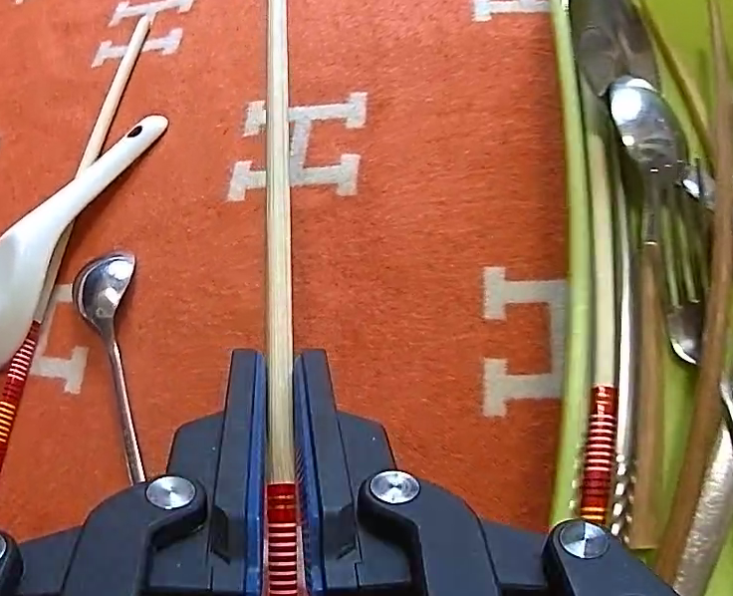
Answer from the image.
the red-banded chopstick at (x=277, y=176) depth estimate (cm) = 13.9
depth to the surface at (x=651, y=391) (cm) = 15.3
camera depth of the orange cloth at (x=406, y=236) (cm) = 19.1
